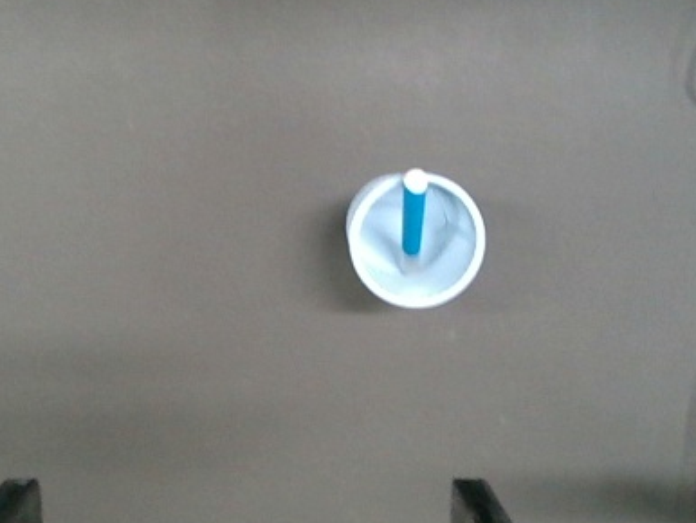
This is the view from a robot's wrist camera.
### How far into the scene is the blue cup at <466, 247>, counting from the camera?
About 50.1 cm.

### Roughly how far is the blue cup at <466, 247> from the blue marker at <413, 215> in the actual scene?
About 4.8 cm.

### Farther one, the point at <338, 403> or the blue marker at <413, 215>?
The point at <338, 403>.

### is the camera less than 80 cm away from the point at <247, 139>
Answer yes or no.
Yes.

